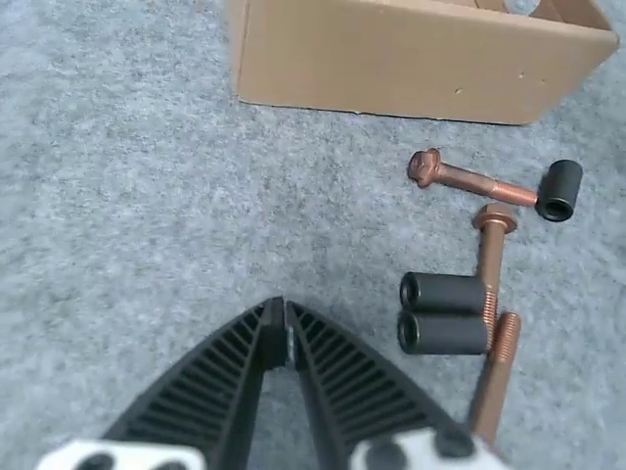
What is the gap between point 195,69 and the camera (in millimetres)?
232

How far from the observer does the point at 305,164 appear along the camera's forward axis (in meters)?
0.223

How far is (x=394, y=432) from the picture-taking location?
0.257ft

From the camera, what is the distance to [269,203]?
0.207m

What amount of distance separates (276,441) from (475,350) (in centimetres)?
9.0

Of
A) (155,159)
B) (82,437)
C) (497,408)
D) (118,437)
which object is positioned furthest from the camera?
(155,159)

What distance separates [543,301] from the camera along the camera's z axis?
0.223 meters

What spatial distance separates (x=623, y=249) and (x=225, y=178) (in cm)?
22.9

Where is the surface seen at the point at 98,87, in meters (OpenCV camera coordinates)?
(-0.101, -0.070, 0.210)

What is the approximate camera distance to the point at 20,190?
178 millimetres

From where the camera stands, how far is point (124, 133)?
0.666 feet

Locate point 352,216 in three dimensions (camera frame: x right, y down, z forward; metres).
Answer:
(0.020, -0.009, 0.216)

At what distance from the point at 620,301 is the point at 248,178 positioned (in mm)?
207

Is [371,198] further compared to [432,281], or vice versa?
[371,198]

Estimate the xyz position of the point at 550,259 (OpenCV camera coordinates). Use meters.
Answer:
(0.127, 0.013, 0.237)

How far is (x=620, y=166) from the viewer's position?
29.0 cm

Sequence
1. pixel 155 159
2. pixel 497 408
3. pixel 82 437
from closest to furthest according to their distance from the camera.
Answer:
1. pixel 82 437
2. pixel 497 408
3. pixel 155 159

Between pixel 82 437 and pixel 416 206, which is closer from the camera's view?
pixel 82 437

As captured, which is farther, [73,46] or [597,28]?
[597,28]

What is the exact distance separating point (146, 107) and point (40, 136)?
47 mm

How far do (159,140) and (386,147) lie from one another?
118 mm

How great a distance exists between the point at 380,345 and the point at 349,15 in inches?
5.58

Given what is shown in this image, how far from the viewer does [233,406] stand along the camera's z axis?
87 millimetres
